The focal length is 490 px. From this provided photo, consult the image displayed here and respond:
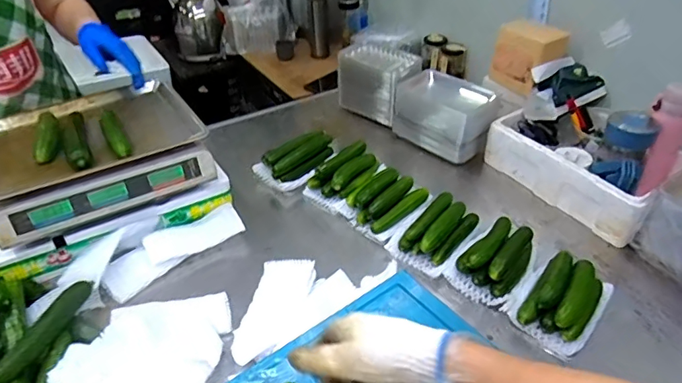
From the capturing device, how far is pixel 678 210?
75.8 centimetres

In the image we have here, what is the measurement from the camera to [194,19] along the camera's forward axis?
71.08 inches

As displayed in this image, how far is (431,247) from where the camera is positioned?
803mm

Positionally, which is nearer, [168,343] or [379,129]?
[168,343]

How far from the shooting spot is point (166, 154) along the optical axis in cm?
80.1

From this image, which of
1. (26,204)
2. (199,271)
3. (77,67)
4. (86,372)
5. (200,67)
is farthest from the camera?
(200,67)

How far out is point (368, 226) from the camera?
34.43 inches

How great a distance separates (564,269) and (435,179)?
0.44m

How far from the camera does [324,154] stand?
104.0 centimetres

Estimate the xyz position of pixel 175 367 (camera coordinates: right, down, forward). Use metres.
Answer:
(-0.215, 0.229, 0.637)

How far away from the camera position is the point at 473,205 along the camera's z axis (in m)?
1.06

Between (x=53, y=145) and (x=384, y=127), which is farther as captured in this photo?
(x=384, y=127)

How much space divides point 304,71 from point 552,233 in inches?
45.02

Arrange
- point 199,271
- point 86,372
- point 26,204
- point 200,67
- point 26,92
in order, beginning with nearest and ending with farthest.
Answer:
point 86,372, point 26,204, point 199,271, point 26,92, point 200,67

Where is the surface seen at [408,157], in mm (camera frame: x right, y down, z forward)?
(161, -81, 1164)

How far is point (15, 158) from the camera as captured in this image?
2.513 ft

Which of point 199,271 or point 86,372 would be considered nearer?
point 86,372

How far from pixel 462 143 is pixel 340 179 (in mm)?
287

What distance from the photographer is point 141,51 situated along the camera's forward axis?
1.68 meters

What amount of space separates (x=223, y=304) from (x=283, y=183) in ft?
0.99

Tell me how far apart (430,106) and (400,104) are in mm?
83

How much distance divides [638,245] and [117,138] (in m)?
0.88

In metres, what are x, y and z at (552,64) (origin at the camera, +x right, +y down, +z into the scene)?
(0.437, -0.264, 1.018)
